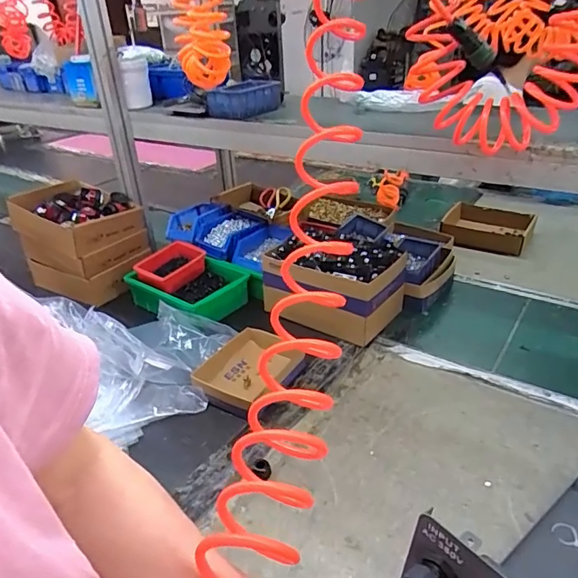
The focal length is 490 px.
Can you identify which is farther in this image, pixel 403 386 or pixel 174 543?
pixel 403 386

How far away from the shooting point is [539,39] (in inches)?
35.88

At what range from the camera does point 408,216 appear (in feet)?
5.089

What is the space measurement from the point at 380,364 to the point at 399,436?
0.571 feet

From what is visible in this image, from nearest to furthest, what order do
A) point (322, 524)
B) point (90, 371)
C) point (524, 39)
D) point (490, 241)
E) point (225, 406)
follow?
point (90, 371) → point (322, 524) → point (225, 406) → point (524, 39) → point (490, 241)

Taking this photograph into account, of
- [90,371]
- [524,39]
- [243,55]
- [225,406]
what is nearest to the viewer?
[90,371]

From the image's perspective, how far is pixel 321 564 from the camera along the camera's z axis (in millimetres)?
588

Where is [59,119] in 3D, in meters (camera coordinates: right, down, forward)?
(-0.578, -0.426, 1.225)

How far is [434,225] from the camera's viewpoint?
134.9cm

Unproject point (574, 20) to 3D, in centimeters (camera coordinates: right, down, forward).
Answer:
(50.0, -46.9, 85.1)

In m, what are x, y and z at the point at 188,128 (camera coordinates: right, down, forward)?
(-0.210, -0.334, 1.014)

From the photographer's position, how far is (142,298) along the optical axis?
111.5cm

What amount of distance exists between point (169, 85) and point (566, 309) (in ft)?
3.299

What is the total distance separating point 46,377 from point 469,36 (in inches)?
23.10

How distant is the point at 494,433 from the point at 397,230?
664 mm

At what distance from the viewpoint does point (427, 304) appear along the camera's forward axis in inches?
40.74

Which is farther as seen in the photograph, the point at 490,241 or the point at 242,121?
the point at 490,241

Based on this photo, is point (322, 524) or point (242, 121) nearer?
point (322, 524)

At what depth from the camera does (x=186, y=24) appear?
2.740 feet

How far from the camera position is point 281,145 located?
35.47 inches

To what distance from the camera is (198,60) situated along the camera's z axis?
798 mm

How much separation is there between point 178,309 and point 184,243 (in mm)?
210

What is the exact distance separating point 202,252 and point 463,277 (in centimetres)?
61.7
